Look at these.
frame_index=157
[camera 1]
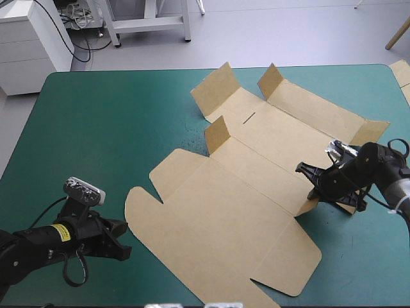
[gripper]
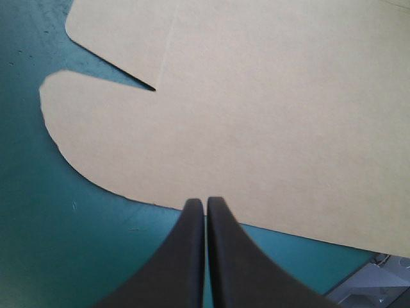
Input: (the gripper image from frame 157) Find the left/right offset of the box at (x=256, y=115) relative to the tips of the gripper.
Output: It's 2.1 in right.
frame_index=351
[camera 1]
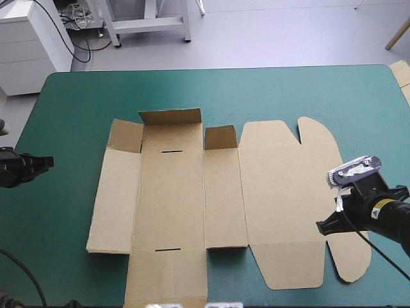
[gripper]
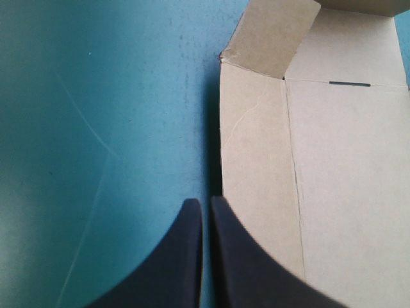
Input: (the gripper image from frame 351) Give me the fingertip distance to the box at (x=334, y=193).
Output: My estimate: 10.9 in.
